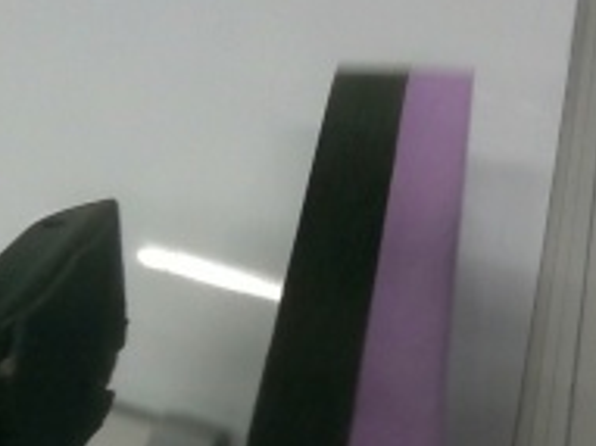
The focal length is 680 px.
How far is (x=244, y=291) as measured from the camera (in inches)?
6.91

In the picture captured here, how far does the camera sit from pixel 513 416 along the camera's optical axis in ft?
0.50

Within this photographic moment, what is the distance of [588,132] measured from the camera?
186mm

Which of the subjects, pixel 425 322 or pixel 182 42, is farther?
pixel 182 42

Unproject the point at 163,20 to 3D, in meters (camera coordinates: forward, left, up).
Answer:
(0.231, 0.046, 0.070)

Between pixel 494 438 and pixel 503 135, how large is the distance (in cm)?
8.5

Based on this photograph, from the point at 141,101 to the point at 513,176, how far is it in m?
0.11

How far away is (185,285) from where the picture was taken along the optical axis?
17.8cm

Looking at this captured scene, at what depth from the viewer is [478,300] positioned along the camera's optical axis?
168 mm

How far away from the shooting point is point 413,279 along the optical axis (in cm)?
11.3

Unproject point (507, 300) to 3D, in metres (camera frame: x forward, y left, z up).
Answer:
(0.167, -0.051, -0.019)

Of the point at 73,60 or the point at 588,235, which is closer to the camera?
the point at 588,235

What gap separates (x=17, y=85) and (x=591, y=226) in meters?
0.18

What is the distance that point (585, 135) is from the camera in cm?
18.6

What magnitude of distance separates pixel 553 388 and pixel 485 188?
5.8 cm

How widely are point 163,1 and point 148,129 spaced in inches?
2.26

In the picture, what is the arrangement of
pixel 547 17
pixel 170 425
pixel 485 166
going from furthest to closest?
1. pixel 547 17
2. pixel 485 166
3. pixel 170 425

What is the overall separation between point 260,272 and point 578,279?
0.259ft

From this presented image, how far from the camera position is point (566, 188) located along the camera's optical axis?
0.18 m

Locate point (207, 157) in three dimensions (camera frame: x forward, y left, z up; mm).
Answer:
(199, 27, 19)

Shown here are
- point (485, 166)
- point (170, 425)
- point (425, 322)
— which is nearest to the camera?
point (425, 322)

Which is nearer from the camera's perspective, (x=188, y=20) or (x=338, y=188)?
(x=338, y=188)

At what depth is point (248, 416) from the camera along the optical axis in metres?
0.16
